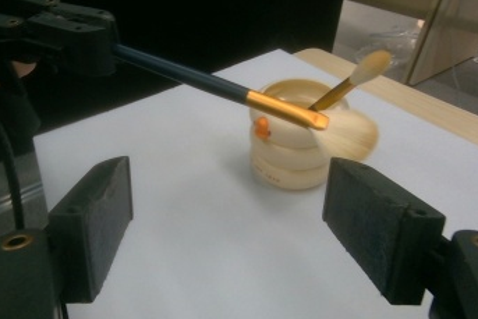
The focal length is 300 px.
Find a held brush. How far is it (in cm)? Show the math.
Location: (219, 88)
Opposite edges: (114, 49), (326, 125)
Size in pixels = √((326 − 114)² + (125 − 49)²) = 225 px
Physical size ≈ 10.3 cm
Distance = focal length × physical size / size in pixels = 300 × 10.3 / 225 = 13.7 cm
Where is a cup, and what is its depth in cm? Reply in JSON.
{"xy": [284, 160], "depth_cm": 31.8}
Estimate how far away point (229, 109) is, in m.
0.484
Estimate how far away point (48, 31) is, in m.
0.137
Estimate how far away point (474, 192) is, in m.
0.325
